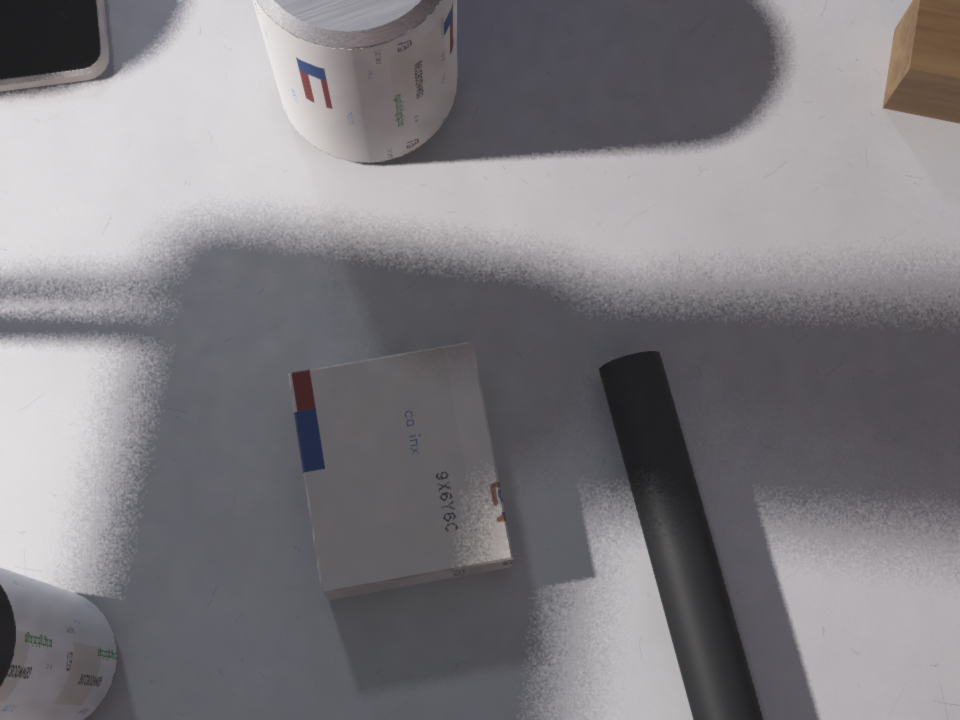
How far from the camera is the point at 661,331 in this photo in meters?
0.569

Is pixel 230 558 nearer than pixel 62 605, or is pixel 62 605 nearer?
pixel 62 605

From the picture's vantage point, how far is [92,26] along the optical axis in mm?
590

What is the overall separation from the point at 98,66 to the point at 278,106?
0.076 meters

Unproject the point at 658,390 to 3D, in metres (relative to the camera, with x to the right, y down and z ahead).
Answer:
(0.068, 0.012, 0.539)

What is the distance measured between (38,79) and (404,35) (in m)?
0.186

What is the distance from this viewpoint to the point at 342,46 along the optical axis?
483 millimetres

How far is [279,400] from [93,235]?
104 mm

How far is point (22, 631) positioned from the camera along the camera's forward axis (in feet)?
1.367

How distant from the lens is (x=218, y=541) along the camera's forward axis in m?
0.546

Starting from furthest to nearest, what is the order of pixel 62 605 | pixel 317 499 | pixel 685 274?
1. pixel 685 274
2. pixel 317 499
3. pixel 62 605

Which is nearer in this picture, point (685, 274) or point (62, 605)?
point (62, 605)

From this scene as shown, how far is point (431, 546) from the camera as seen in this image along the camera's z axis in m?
0.518

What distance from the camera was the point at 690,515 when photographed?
1.727 feet

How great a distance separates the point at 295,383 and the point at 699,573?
16.6 cm

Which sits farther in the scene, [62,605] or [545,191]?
[545,191]

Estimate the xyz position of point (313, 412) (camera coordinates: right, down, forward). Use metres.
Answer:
(-0.062, 0.020, 0.530)

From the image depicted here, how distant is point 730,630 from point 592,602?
0.179 feet

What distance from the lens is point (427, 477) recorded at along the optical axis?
52.5 cm

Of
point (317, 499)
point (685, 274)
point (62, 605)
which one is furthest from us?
point (685, 274)

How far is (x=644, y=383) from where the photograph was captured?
1.764 feet

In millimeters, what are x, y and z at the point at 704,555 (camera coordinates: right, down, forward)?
(83, 72, 523)

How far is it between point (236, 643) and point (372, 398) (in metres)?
0.106
